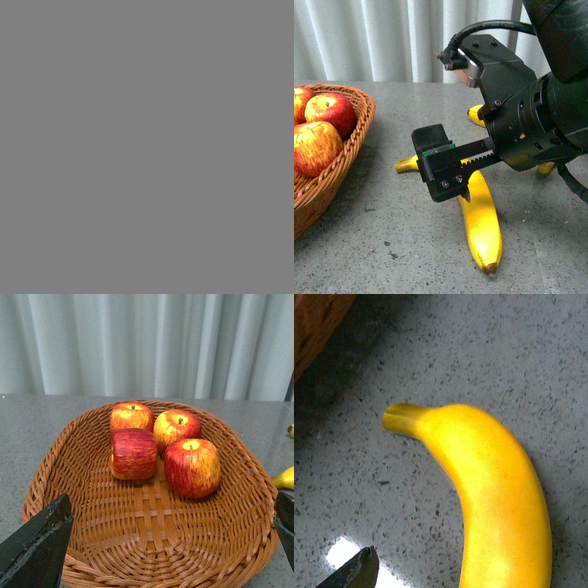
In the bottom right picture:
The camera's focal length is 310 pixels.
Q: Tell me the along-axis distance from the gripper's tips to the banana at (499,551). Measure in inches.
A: 0.5 inches from the fingertips.
